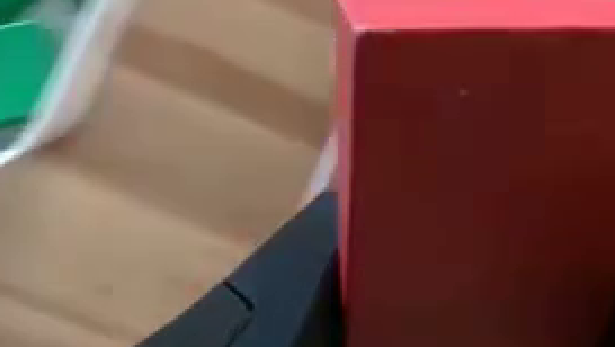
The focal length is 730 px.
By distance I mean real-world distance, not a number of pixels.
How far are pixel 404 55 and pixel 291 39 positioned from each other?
8.98 inches

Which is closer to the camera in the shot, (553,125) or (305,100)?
(553,125)

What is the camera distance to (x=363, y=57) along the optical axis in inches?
2.43

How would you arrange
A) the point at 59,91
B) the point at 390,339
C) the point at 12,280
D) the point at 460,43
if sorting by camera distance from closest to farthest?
the point at 460,43, the point at 390,339, the point at 59,91, the point at 12,280

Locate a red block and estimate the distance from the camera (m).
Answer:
[512, 210], 0.070 m

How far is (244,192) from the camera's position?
0.285 meters

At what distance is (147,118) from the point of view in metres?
0.280

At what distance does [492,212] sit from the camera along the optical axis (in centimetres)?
7.1

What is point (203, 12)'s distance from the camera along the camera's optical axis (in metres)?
0.282

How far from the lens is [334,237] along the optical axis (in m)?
0.090

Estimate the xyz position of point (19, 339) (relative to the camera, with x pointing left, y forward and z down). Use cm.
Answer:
(10.1, 27.6, 5.8)

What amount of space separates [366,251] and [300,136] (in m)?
0.214

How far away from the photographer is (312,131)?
28.8cm

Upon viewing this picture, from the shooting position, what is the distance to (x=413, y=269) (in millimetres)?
75

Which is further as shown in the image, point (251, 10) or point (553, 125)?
point (251, 10)

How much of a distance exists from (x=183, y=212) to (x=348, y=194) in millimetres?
217

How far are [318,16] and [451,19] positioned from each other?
22.7 cm

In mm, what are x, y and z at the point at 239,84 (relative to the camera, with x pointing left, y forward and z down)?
(25, 284, -35)
